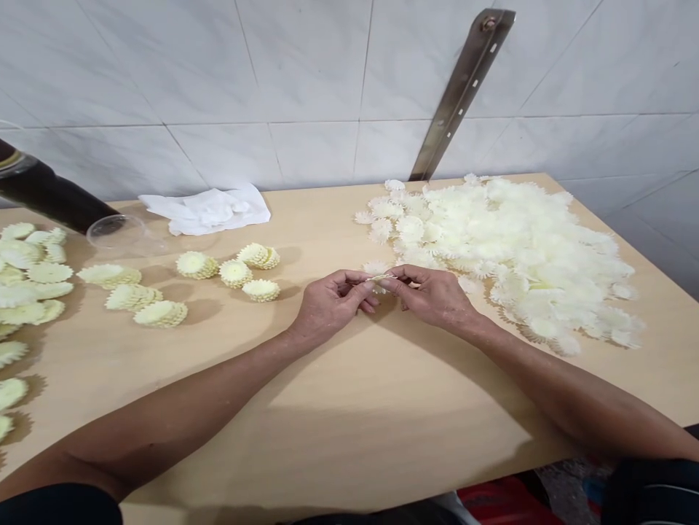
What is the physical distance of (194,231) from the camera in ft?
1.31

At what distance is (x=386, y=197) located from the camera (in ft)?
1.53

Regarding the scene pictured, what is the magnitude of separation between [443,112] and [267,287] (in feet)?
1.59

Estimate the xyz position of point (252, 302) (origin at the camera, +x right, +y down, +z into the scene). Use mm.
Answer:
(-144, 79, 338)

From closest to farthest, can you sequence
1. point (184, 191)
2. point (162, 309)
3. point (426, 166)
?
1. point (162, 309)
2. point (184, 191)
3. point (426, 166)

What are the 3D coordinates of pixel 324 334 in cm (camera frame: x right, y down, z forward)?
(-2.9, 10.8, 26.1)

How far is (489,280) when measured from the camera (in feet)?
1.23

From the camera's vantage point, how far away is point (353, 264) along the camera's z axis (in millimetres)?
391

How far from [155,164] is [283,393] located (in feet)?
1.72

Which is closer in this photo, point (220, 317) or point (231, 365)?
point (231, 365)

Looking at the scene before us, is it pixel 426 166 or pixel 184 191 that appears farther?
pixel 426 166

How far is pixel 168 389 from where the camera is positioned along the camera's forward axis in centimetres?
22.9

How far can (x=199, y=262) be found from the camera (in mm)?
322

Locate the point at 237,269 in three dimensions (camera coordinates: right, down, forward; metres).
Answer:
(-0.161, 0.014, 0.328)

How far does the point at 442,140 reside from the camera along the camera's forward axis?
0.45 meters

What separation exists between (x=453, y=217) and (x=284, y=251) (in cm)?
29.4

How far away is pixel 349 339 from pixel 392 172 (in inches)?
18.11

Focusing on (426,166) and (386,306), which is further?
(426,166)

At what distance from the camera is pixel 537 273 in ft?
1.20

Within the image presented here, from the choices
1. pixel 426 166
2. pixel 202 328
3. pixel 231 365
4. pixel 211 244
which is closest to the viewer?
pixel 231 365

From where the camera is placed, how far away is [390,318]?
1.106 ft

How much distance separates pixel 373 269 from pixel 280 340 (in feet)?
0.64

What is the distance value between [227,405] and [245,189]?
46.4 cm
